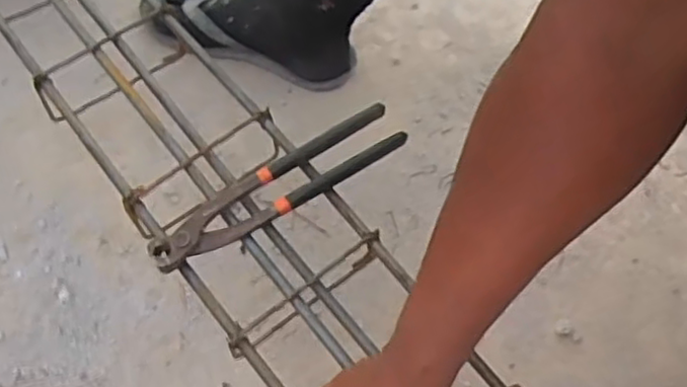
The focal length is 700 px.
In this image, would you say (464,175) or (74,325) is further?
(74,325)

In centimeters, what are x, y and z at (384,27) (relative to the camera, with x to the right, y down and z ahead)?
(5.2, -21.0, 88.5)

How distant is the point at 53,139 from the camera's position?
75.6 cm

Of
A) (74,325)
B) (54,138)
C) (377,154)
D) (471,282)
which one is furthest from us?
(54,138)

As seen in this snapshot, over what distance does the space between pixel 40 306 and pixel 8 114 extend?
0.759ft

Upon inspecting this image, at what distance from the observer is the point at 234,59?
2.739 feet

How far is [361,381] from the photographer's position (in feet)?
1.37

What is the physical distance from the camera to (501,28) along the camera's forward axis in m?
0.91

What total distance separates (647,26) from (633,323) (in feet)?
1.57

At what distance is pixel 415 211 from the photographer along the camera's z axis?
74.5cm

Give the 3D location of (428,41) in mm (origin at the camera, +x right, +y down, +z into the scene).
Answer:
(107, -193, 884)

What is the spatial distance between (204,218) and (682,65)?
36.6 centimetres

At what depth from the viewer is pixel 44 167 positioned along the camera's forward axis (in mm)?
739

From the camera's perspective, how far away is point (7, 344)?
642 mm

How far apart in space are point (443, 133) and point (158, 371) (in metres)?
0.41

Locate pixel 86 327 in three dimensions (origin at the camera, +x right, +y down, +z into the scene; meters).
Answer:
(-0.241, 0.126, 0.654)

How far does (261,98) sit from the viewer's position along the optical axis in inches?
32.42

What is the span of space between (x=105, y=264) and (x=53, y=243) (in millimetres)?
58

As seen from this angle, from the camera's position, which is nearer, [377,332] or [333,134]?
[333,134]

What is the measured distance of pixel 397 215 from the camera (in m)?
0.74

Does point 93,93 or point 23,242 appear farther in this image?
point 93,93

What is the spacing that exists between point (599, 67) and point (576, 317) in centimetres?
44.5

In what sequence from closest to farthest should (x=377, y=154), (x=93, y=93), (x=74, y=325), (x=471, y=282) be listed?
(x=471, y=282) → (x=377, y=154) → (x=74, y=325) → (x=93, y=93)
